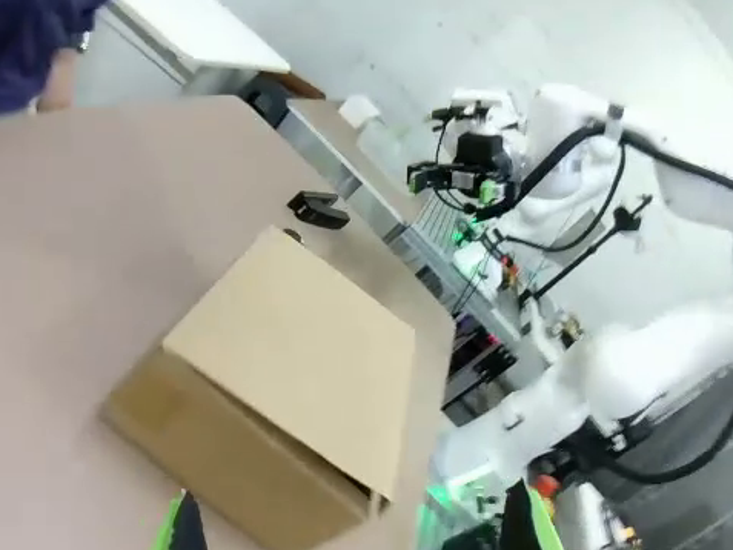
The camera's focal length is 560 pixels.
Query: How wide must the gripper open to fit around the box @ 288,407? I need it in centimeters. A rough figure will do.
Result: 18 cm
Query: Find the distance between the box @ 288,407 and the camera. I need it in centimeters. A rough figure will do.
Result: 36 cm
